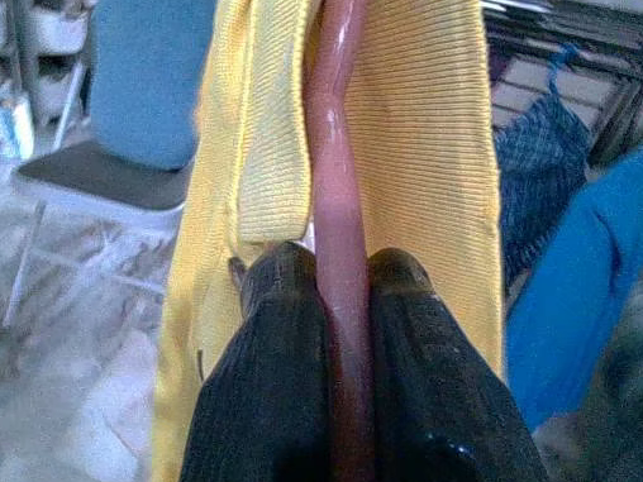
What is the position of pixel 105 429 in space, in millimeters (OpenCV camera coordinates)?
(-426, 373, 986)

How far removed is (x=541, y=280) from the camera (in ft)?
2.354

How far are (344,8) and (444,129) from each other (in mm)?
31

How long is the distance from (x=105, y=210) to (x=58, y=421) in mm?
429

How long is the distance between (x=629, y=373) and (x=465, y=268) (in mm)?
1004

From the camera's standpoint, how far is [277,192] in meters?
0.096

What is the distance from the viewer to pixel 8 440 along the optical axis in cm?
92.3

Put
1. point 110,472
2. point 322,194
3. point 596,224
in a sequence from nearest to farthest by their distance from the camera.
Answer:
point 322,194 < point 596,224 < point 110,472

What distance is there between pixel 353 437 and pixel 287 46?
0.067 m

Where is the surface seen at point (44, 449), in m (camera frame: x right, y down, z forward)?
(-0.517, 0.391, 0.924)

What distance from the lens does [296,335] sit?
66 millimetres

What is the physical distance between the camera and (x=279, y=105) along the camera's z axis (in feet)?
0.315

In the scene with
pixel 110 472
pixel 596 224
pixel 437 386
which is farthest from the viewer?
pixel 110 472

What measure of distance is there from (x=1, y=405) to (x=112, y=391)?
208 millimetres

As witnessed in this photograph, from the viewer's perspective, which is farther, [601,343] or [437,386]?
[601,343]

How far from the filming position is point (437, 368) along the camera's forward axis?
0.064 meters

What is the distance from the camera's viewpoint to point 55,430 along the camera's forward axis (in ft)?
3.151

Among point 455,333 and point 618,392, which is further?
point 618,392

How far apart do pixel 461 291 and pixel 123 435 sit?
3.385ft

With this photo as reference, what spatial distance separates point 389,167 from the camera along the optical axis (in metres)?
0.118

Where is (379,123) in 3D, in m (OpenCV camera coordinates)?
(0.013, -0.027, 0.116)

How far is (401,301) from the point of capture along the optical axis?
75 millimetres
